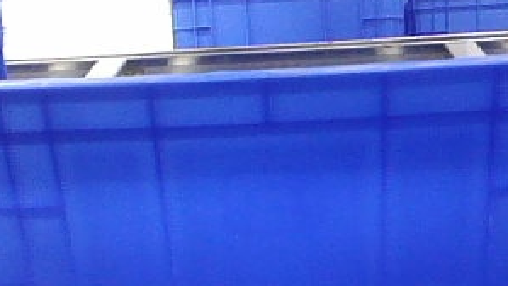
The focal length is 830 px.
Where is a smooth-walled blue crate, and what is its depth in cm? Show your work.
Pixel: (347, 4)
Edges: (173, 16), (405, 3)
Size in the image = sqrt((405 - 173)^2 + (16 - 3)^2) = 232 px
Actual size: about 39.4 cm
Depth = focal length * actual size / size in the image = 830 * 39.4 / 232 = 141.0 cm
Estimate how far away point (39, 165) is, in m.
0.510
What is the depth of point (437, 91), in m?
0.479
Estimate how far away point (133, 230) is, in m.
0.524
